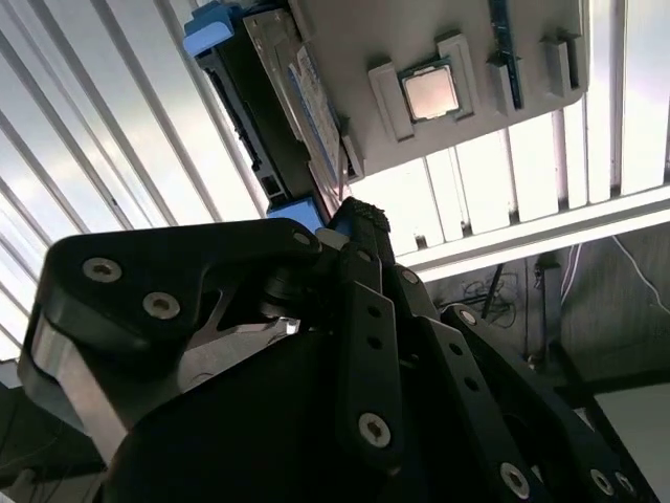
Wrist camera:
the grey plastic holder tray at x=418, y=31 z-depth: 267 mm.
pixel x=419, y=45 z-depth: 272 mm.
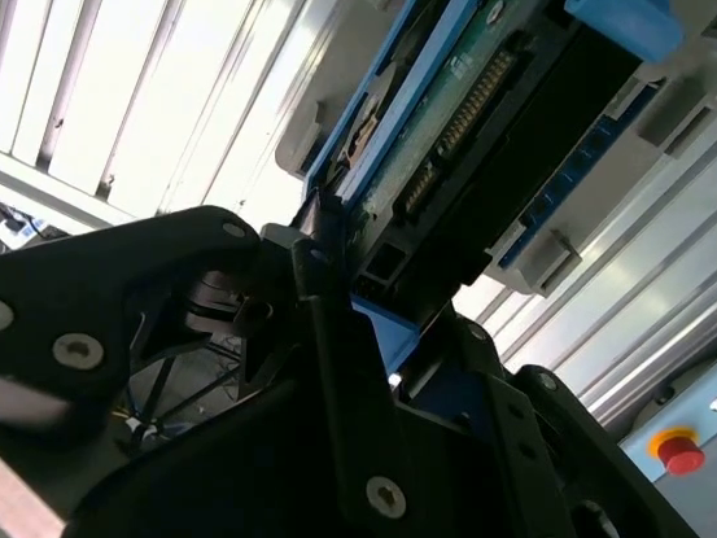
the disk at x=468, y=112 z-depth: 106 mm.
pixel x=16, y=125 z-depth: 309 mm.
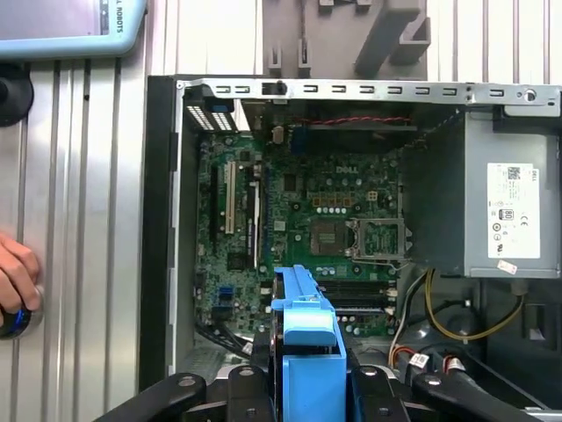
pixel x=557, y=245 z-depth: 279 mm.
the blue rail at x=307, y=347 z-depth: 123 mm.
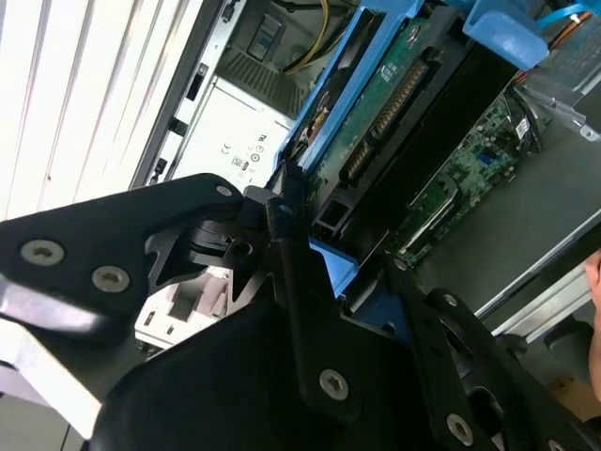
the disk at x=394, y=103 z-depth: 110 mm.
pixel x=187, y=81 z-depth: 247 mm.
